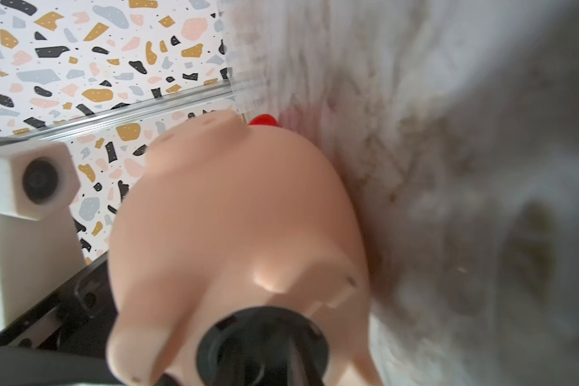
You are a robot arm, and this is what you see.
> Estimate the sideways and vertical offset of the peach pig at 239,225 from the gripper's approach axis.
left 8 mm and up 42 mm
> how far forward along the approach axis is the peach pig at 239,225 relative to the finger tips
~7 mm
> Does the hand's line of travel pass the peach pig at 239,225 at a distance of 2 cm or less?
no
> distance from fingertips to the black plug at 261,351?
~6 mm
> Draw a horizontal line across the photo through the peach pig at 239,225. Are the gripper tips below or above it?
below
